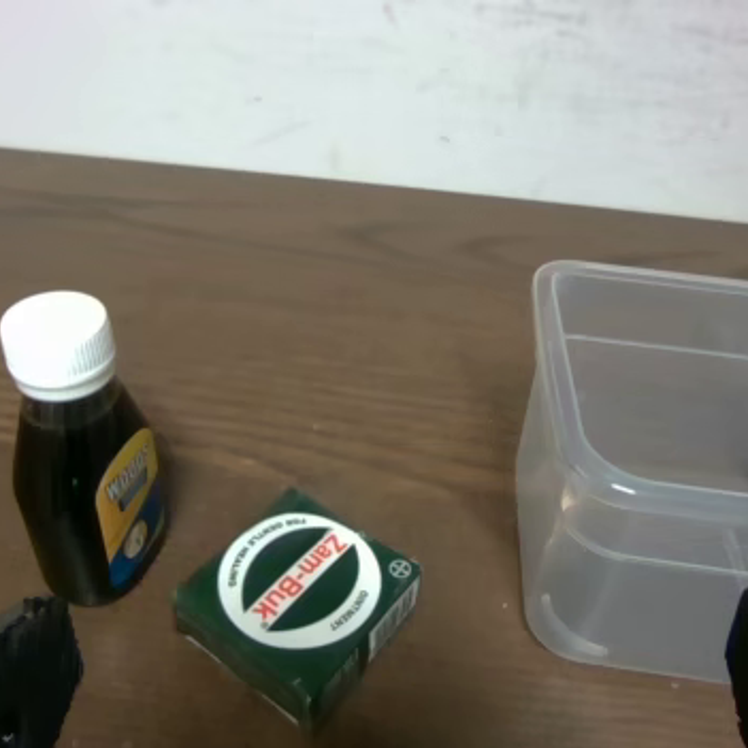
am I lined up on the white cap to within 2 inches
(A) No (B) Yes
A
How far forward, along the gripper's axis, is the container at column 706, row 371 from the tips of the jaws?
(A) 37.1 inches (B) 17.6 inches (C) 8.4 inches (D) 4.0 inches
C
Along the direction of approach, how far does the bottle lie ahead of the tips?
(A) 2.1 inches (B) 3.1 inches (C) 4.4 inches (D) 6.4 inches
C
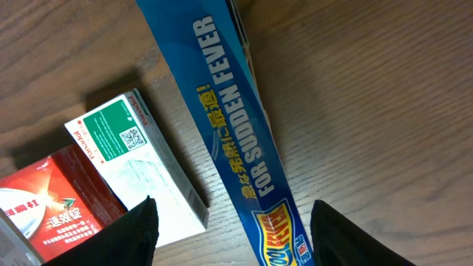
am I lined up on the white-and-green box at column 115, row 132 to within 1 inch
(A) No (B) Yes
A
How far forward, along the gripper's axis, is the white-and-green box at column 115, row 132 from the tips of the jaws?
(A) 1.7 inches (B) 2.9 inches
B
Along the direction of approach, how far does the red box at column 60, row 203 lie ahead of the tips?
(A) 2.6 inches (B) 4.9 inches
A
